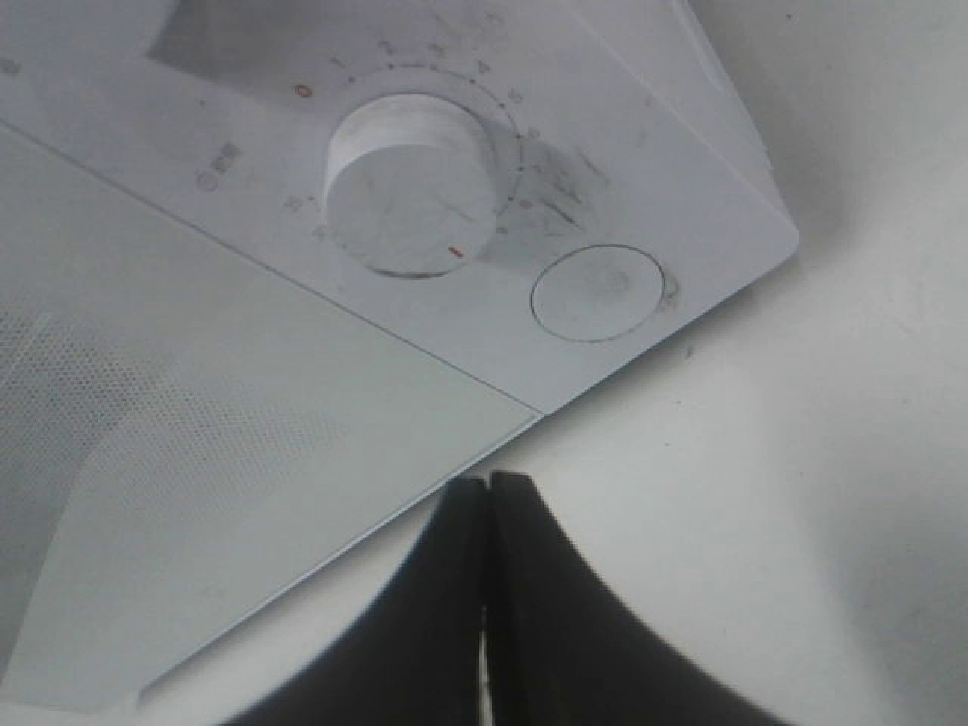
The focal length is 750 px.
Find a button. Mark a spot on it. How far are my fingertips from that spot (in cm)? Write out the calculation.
Where the fingertips would meet: at (485, 531), depth ≈ 12.0 cm
Button: at (599, 294), depth ≈ 20.2 cm
Ahead = object depth − fingertip depth = 20.2 − 12.0 = 8.2 cm
Right of the fingertips ≈ 3.1 cm
Down from the fingertips ≈ -4.2 cm
Straight-line distance = √(ahead² + right² + down²) = √(8.2² + 3.1² + (-4.2)²) = 9.7 cm
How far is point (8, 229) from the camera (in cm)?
17.6
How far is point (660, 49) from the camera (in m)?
0.19
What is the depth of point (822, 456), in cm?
18.6
